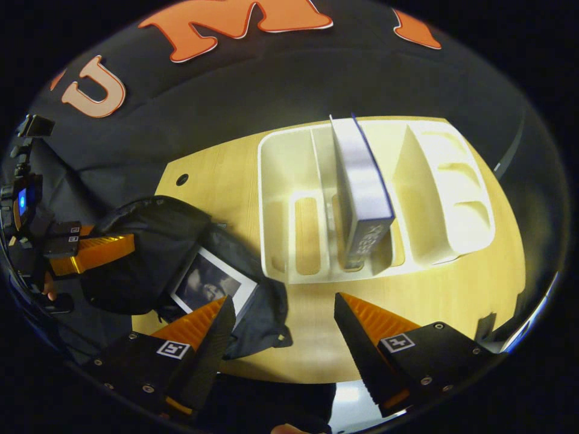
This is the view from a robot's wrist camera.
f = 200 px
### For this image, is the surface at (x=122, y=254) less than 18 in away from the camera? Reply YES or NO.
YES

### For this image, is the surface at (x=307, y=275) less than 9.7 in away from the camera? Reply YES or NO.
NO

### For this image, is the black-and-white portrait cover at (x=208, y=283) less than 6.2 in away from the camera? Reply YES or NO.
NO

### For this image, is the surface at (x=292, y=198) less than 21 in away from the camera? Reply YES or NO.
YES

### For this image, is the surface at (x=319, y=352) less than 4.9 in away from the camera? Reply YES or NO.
NO

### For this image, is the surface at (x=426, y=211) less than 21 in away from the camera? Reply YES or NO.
YES

